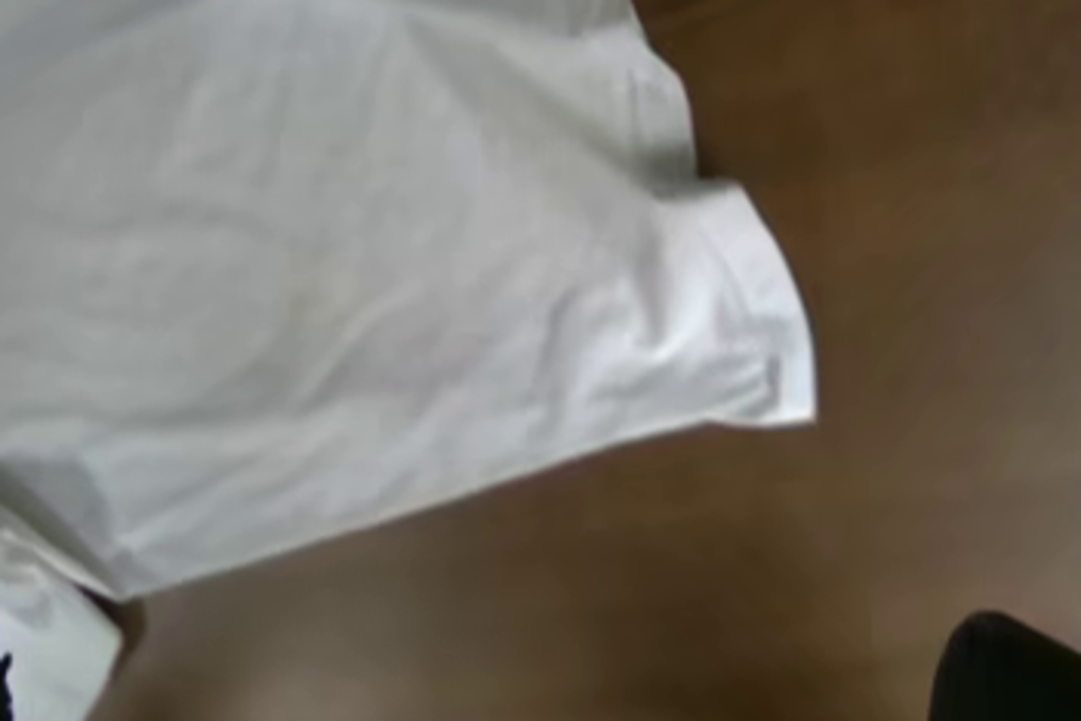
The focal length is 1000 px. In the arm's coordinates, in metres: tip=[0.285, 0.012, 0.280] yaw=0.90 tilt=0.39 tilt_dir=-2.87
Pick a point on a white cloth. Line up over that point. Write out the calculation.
White cloth: pixel (103, 109)
Spot straight below the gripper: (718, 242)
Error right in the image ≈ -0.268 m
Error up in the image ≈ 0.042 m
Image right, in the arm's axes = (cos(yaw), sin(yaw)) = (cos(0.90), sin(0.90)) = (0.622, 0.783)
Image up, in the arm's axes = (-sin(yaw), cos(yaw)) = (-0.783, 0.622)
Move = error right × image right + error up × image up = -0.268 × (0.622, 0.783) + 0.042 × (-0.783, 0.622) = (-0.200, -0.184) m
Target = tip + move = (0.285, 0.012) + (-0.200, -0.184) = (0.085, -0.172) m
Length of the move = √((-0.200)² + (-0.184)²) = 0.272 m
Lined up already (within 0.02 m)? 0.272 ≥ 0.02, so no
